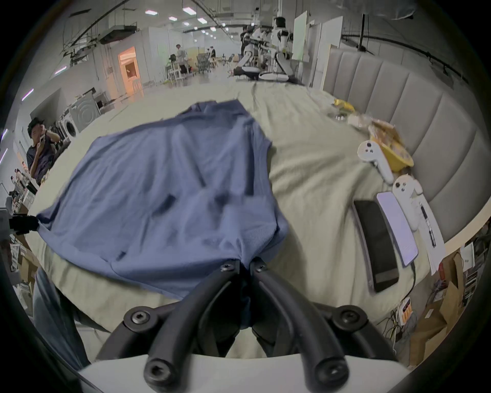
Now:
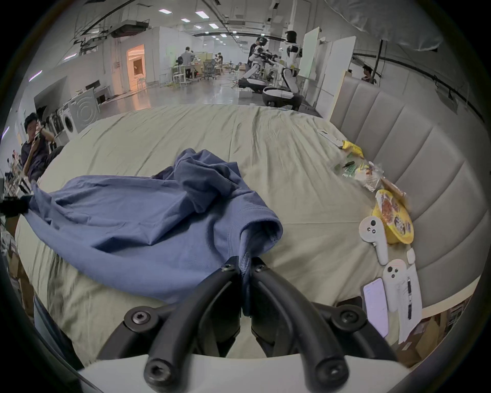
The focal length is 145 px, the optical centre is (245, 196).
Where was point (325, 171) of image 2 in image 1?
[319, 115]
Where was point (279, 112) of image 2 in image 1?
[274, 84]
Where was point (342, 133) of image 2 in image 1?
[334, 96]
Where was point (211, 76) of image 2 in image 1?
[205, 70]
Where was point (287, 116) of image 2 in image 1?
[282, 86]
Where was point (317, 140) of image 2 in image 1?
[311, 99]
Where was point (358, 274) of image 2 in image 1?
[366, 184]
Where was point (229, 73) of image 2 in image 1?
[223, 65]
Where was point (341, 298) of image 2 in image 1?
[354, 200]
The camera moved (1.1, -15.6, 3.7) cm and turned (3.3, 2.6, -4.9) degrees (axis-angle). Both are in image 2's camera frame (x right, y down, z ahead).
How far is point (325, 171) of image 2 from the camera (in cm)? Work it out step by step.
Same point in image 1: (319, 115)
Lens distortion: too large to triangulate
Depth ≈ 40.6 cm
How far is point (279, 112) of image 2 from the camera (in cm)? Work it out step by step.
Same point in image 1: (274, 84)
Lens distortion: too large to triangulate
Depth ≈ 72.7 cm
